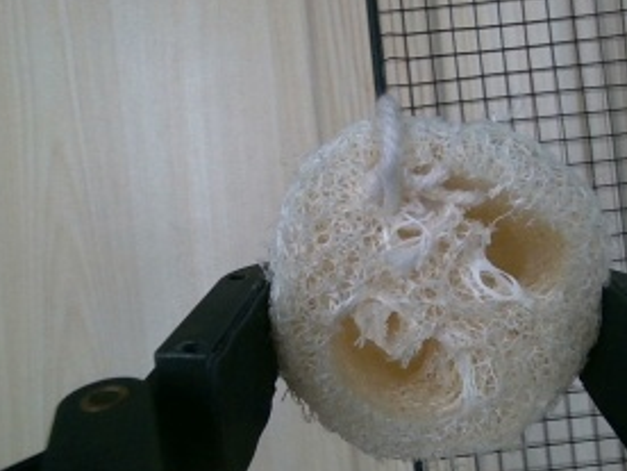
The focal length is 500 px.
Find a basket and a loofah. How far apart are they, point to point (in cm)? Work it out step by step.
Basket: at (623, 71), depth ≈ 25.9 cm
Loofah: at (439, 265), depth ≈ 8.0 cm
Difference across the image ≈ 15.5 cm
Depth difference = 25.9 − 8.0 = 17.9 cm
Distance = √(difference across the image² + depth difference²) = √(15.5² + 17.9²) = 23.7 cm
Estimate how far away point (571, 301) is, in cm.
8.4
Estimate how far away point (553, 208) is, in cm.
8.2
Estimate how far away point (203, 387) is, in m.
0.067
